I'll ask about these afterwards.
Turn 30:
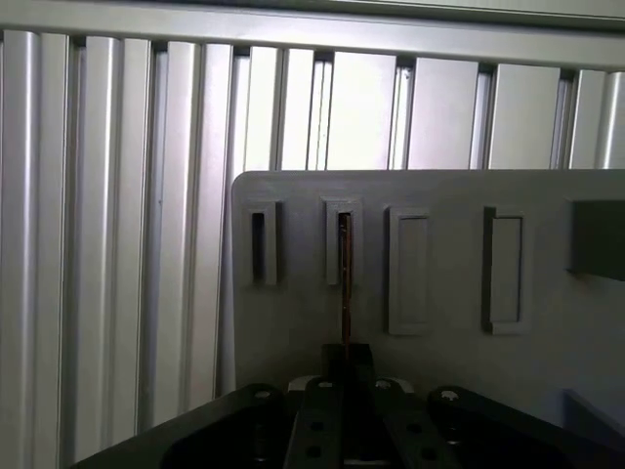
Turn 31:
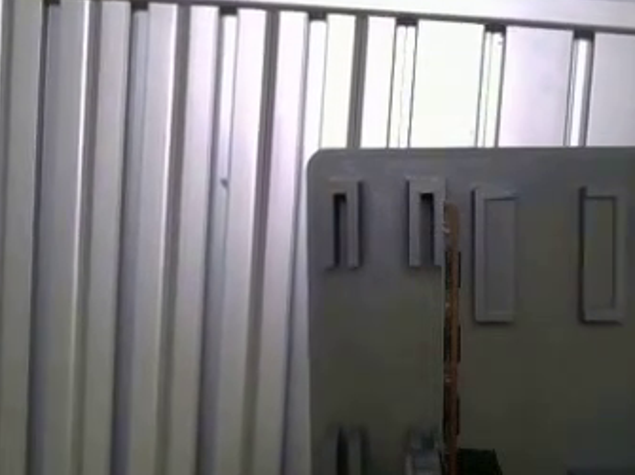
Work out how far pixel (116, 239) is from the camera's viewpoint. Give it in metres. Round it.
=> around 0.35 meters
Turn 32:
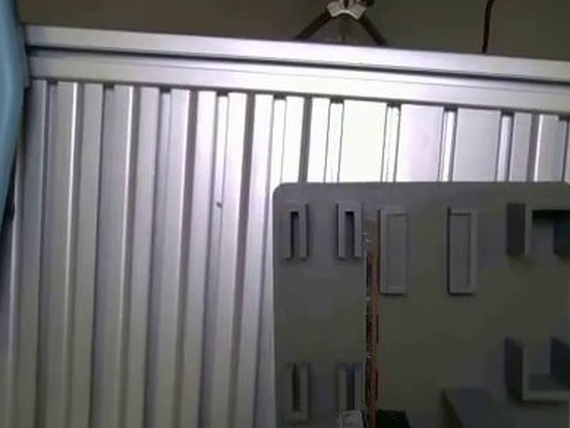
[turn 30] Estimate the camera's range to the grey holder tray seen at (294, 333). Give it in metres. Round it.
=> around 0.18 meters
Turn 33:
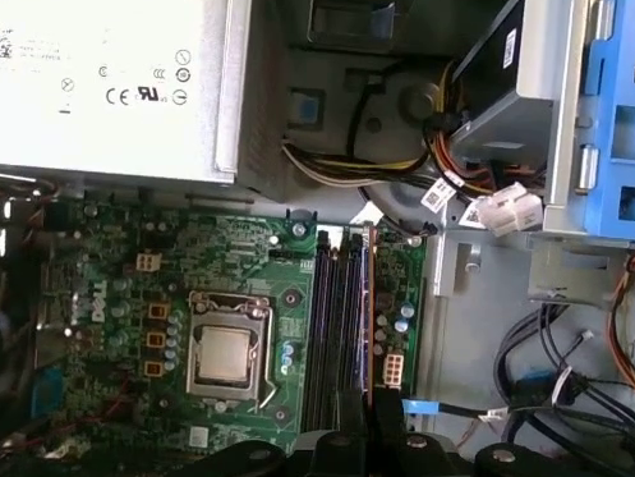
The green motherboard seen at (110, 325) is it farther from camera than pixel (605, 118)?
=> yes
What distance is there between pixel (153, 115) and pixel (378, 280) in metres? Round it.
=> around 0.18 meters
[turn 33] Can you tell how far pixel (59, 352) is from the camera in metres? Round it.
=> around 0.32 meters
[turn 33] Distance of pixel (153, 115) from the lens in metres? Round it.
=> around 0.17 meters
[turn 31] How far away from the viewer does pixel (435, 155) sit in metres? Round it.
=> around 0.32 meters
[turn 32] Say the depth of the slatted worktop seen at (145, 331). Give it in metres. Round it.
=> around 0.41 meters
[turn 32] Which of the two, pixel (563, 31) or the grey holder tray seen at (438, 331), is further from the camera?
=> pixel (563, 31)
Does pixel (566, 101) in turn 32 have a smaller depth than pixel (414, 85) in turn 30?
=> no
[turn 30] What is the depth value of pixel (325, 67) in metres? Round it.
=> around 0.19 meters
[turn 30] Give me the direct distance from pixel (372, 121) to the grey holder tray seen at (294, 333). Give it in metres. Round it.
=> around 0.11 meters
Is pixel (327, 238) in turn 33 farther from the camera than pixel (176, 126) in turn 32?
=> no
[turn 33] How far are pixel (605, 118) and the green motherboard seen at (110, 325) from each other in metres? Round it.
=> around 0.29 meters
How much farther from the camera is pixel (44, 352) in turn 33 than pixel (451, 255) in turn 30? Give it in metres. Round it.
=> 0.14 meters
